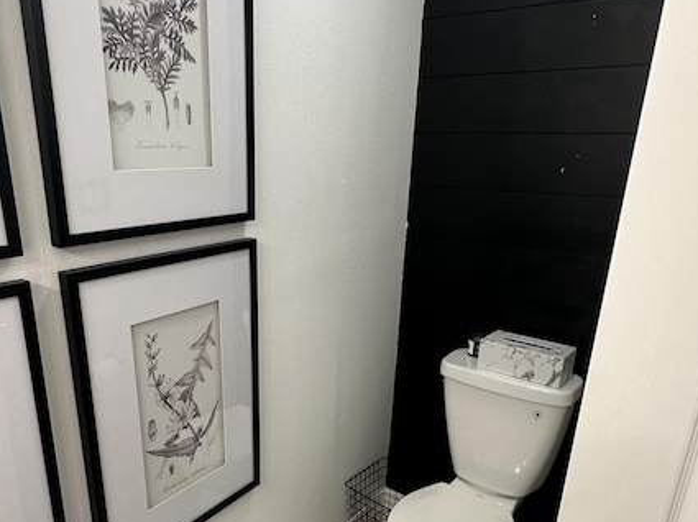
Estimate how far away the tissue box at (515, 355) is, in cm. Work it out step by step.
Endpoints: (467, 344), (573, 370)
Physical size ~ 32.8 cm
Size in pixels = sqrt((573 - 467)**2 + (370 - 344)**2) = 109 px
Focal length ~ 560 px
Distance = focal length * physical size / size in pixels = 560 * 32.8 / 109 = 168.5 cm
